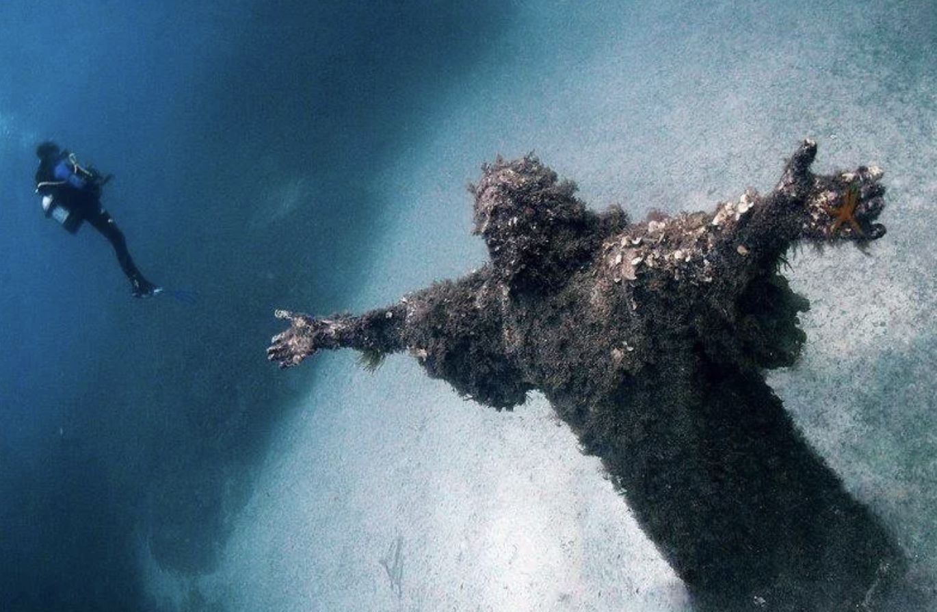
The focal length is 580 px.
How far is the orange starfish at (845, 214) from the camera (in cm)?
312.7
